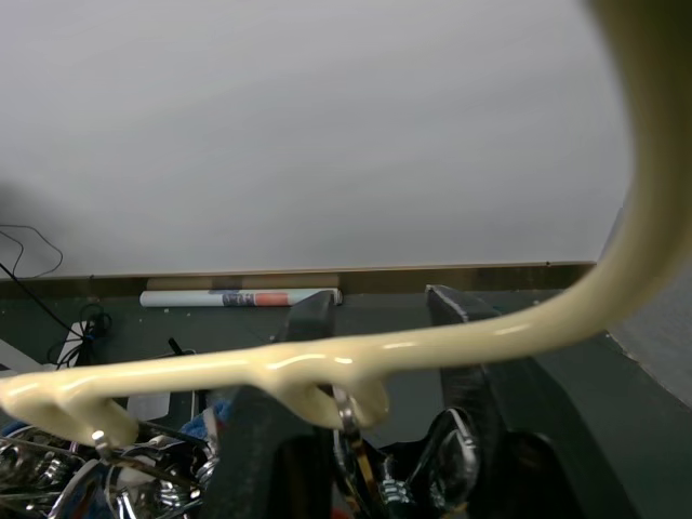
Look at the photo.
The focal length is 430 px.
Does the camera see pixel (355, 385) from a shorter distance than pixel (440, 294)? Yes
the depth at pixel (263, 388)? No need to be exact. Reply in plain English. Approximately 0.06 metres.
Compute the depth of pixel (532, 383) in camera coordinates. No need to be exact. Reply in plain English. Close to 0.07 metres.
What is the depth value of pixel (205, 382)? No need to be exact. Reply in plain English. Close to 0.06 metres.
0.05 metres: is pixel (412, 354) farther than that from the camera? Yes
